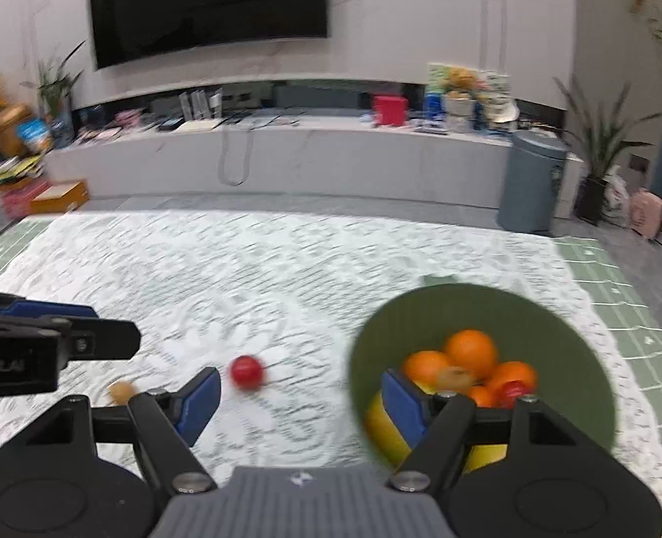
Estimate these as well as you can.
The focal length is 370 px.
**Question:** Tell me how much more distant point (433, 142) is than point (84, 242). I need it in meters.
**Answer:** 0.94

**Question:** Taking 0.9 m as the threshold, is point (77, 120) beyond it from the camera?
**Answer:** yes

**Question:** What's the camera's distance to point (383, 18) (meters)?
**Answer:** 1.39

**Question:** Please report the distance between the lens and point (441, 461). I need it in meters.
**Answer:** 0.06

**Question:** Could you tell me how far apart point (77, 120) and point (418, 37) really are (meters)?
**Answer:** 1.94

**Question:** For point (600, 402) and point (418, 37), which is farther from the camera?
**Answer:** point (418, 37)

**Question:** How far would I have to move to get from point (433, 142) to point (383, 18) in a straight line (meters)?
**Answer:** 0.62

